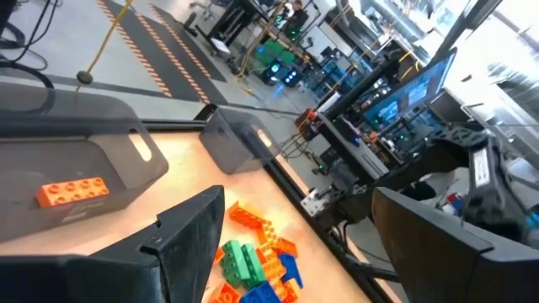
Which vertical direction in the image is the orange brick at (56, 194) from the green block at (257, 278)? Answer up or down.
Up.
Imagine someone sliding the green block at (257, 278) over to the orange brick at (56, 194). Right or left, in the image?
Left.
